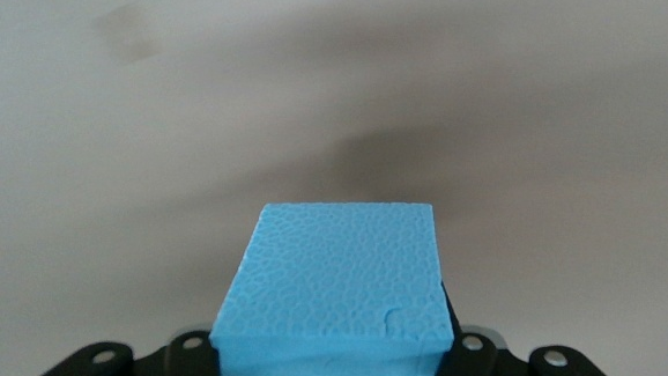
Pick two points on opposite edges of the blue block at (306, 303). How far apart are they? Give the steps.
Real span ≈ 6.1 cm
Edge pixels: (223, 303), (445, 303)
Span in the image = 445 - 223 = 222 px
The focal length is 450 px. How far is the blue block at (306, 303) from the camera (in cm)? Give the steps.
Depth = focal length · real span / span in the image = 450 · 6.1 / 222 = 12.4 cm
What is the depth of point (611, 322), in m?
0.311
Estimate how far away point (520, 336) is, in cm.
31.3
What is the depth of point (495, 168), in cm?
26.9
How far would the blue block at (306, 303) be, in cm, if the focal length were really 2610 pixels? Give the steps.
Depth = focal length · real span / span in the image = 2610 · 6.1 / 222 = 71.7 cm
